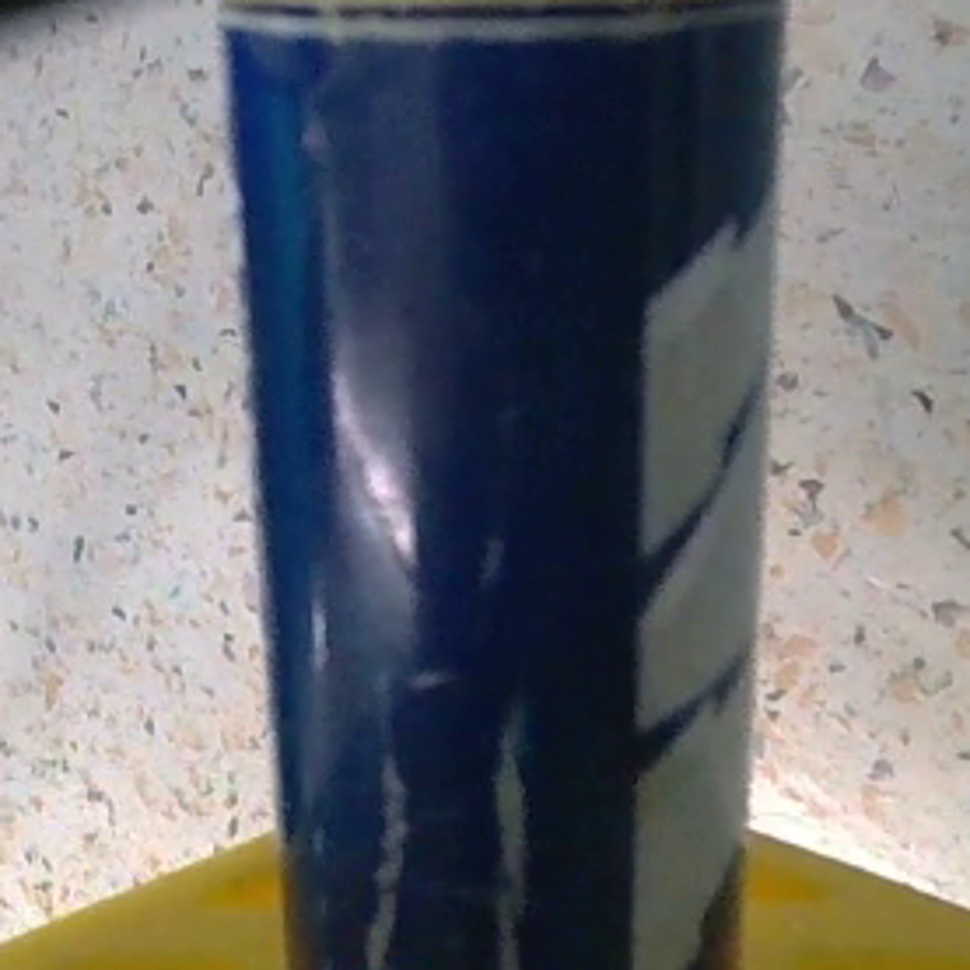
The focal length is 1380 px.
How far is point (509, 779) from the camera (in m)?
0.048
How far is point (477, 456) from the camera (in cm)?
4.6
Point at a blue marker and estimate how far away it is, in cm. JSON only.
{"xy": [495, 544], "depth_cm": 4.6}
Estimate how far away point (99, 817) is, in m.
0.208
